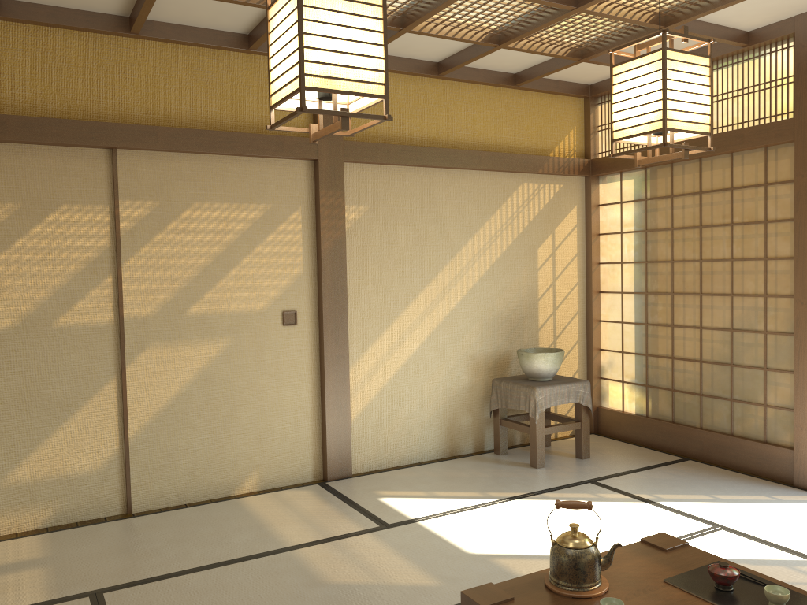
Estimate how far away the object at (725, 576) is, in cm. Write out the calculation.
Endpoints: (708, 573), (740, 573)
Real size ≈ 10.7 cm
Size in pixels = 740 − 708 = 32 px
Focal length ≈ 700 px
Distance = focal length × real size ÷ size in pixels = 700 × 10.7 ÷ 32 = 234.1 cm
